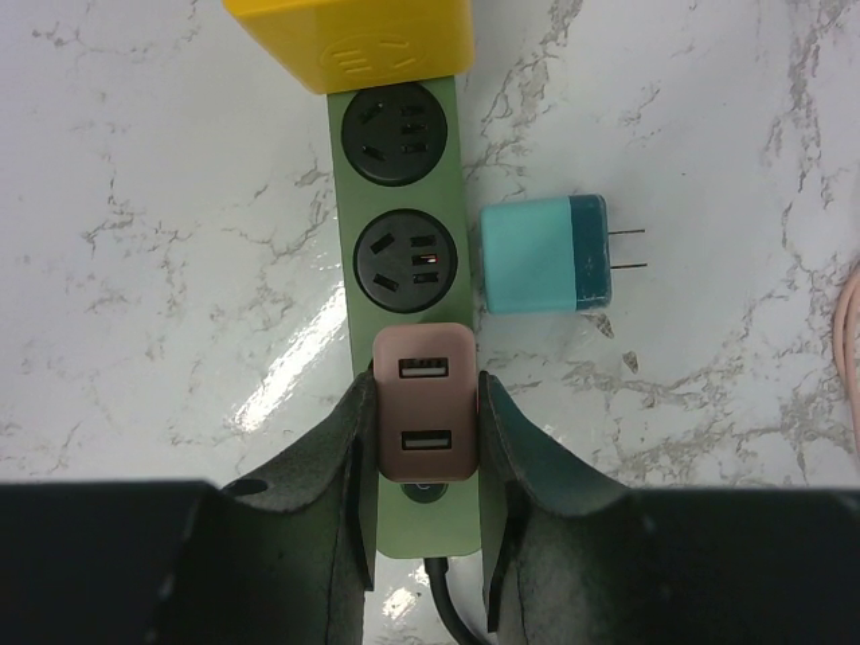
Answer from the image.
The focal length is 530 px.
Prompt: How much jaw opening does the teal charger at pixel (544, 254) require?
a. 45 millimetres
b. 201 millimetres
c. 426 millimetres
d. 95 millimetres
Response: a. 45 millimetres

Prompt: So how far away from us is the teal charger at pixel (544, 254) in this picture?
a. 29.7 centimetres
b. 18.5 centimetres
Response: b. 18.5 centimetres

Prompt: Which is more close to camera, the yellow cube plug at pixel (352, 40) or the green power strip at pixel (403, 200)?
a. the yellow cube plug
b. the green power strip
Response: a. the yellow cube plug

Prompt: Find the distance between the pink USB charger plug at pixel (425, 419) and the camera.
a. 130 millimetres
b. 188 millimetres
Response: a. 130 millimetres

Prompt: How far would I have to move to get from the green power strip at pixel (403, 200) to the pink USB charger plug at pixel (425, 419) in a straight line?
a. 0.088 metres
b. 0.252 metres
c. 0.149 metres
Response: a. 0.088 metres

